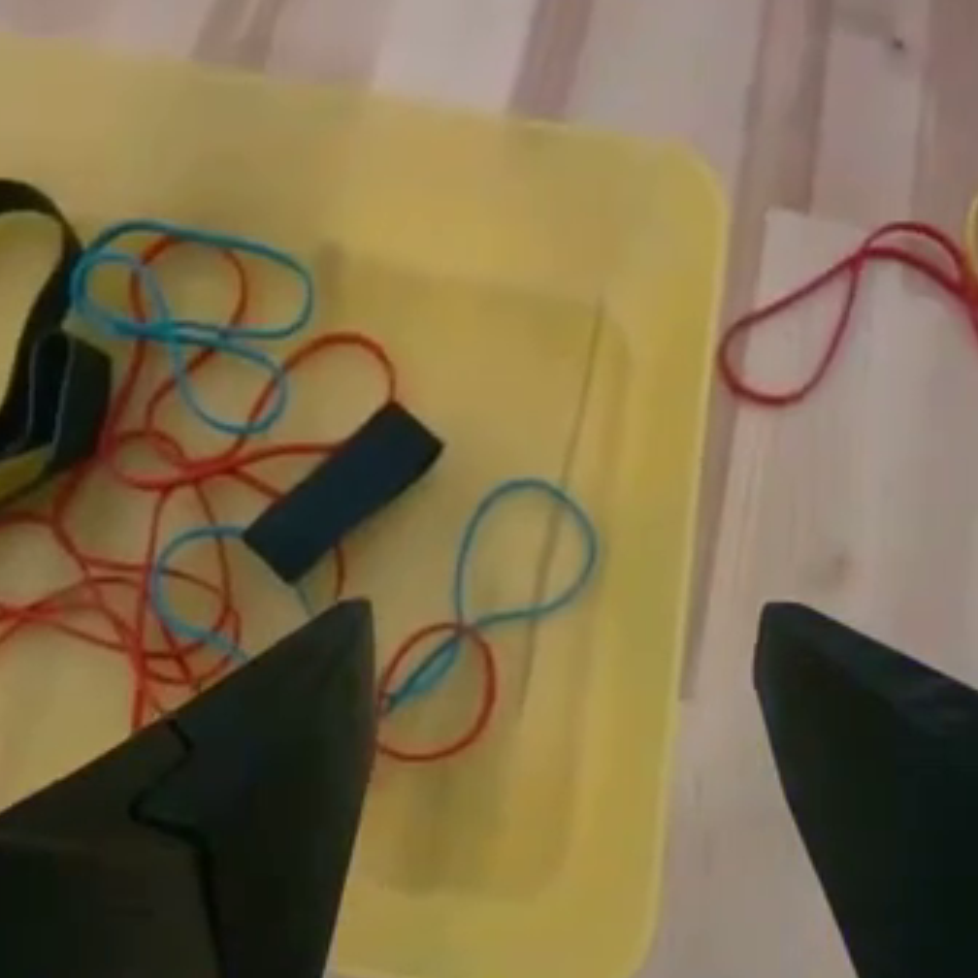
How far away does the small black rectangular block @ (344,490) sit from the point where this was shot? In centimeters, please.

24.2 centimeters

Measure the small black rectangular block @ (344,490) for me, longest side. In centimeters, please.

5.3 centimeters

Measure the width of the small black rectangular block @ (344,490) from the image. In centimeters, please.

1.9 centimeters

